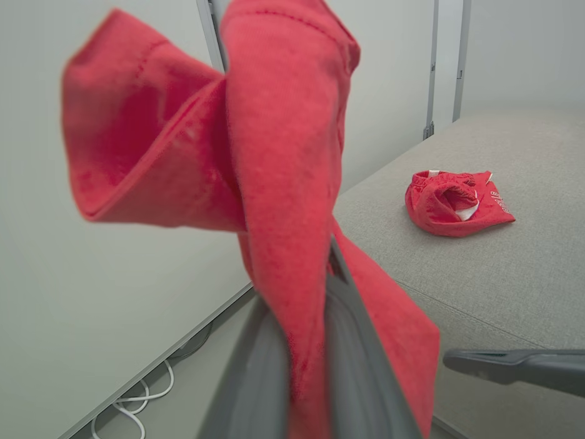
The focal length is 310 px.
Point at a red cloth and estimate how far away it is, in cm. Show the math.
Position in the image: (455, 204)
Endpoints: (459, 236), (460, 174)
Size in pixels = sqrt((460 - 459)**2 + (236 - 174)**2) = 62 px
True size ~ 9.6 cm
Distance = focal length * true size / size in pixels = 310 * 9.6 / 62 = 48.0 cm
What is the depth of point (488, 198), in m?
0.51
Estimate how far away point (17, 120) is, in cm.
42.5
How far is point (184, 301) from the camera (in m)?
0.72
